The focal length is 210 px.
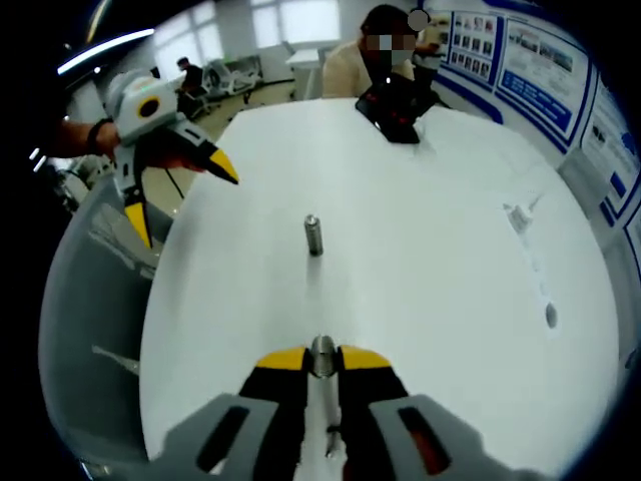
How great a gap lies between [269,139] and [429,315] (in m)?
0.43

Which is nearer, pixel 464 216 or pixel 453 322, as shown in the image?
pixel 453 322

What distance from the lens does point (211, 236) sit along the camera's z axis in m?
0.27

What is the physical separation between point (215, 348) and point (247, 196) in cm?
21.9

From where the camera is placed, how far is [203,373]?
0.17 meters

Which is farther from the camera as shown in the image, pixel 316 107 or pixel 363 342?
pixel 316 107

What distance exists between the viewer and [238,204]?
29.4 centimetres

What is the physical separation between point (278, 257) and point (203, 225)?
0.453 ft

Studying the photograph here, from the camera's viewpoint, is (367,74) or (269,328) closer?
(269,328)

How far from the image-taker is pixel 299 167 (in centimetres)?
33.2

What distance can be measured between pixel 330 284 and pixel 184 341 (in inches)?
7.28

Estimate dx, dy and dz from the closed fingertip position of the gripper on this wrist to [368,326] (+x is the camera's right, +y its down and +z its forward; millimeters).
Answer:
(39, 15, 70)

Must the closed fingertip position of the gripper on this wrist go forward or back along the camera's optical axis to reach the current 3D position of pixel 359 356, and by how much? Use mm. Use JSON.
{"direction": "back", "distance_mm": 38}

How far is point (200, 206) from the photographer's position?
299mm

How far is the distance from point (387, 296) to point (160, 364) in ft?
0.93

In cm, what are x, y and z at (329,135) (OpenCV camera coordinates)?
(1.0, -23.2, 38.9)

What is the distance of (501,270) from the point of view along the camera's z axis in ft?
0.70

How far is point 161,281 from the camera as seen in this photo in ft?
0.75

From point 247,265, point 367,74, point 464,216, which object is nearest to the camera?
point 247,265

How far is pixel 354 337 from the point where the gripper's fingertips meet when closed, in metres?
0.07

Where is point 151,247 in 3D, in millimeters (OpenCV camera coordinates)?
(-168, -2, 155)

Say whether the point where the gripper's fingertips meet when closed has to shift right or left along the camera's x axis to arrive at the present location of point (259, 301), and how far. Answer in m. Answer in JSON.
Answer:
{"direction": "left", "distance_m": 0.073}

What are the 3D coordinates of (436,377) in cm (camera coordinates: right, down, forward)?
(11.2, 12.8, 15.9)

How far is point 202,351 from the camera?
18.3 centimetres

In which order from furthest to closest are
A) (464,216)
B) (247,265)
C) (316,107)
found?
1. (316,107)
2. (464,216)
3. (247,265)

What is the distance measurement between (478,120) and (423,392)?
2.712 feet

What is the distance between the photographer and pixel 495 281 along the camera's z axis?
0.21m
